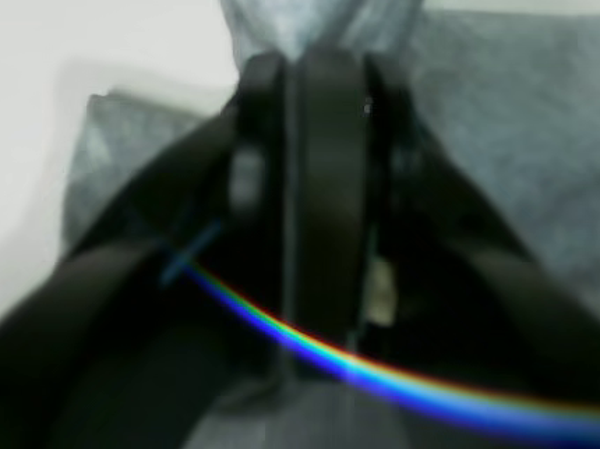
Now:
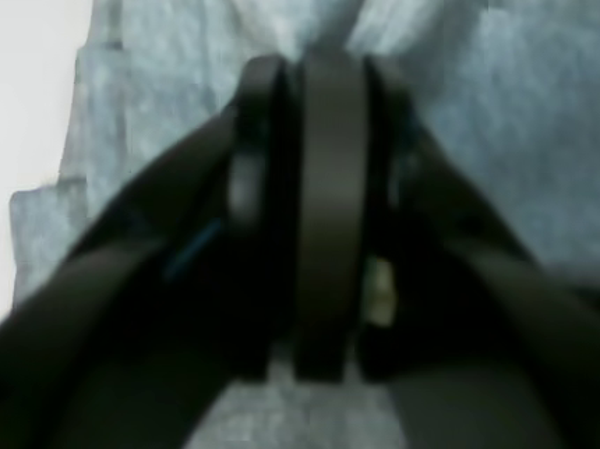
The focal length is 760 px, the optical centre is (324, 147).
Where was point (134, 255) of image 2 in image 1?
on the gripper
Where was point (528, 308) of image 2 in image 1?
on the gripper
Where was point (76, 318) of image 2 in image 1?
on the gripper
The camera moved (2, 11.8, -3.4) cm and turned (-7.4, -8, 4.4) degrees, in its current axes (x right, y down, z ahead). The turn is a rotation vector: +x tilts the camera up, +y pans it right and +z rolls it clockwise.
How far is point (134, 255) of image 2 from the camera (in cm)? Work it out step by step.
In image 1: it moves with the camera, so can't triangulate
Estimated depth ≈ 8.0 cm
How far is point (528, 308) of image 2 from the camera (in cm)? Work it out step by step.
In image 1: it moves with the camera, so can't triangulate
Estimated depth ≈ 7.3 cm
